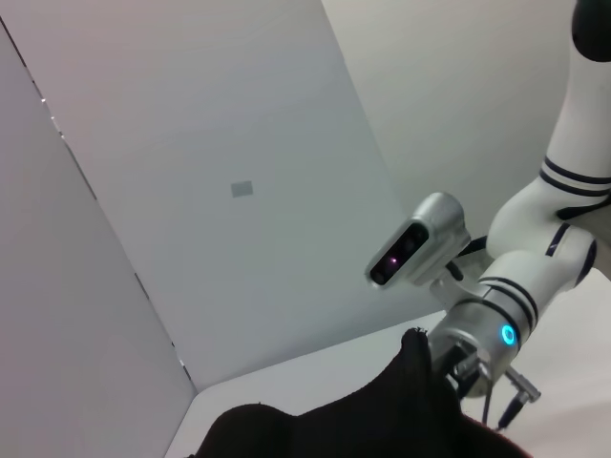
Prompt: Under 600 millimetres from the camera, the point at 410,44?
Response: No.

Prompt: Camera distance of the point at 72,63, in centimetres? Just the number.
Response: 79.8

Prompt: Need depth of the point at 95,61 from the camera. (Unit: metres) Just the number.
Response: 0.795

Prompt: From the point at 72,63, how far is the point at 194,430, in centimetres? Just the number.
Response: 52.9

